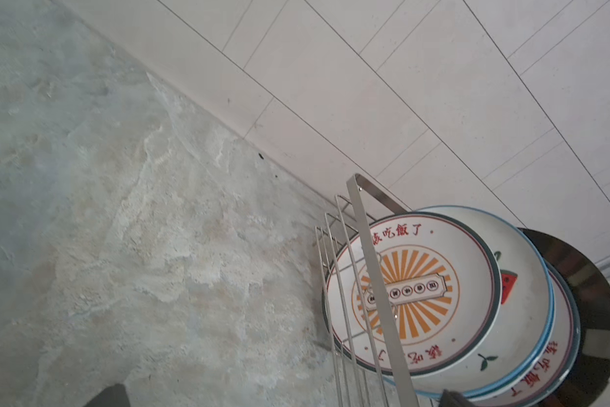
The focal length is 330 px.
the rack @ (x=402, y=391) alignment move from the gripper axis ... Right: 88 mm, then down: 122 mm
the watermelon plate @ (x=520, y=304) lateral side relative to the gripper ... Right
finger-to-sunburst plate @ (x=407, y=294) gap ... 288 mm
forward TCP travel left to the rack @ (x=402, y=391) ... 94 mm
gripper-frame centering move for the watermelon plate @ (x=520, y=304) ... Right: 226 mm, then down: 119 mm
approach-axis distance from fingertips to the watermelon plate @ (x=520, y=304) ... 175 mm
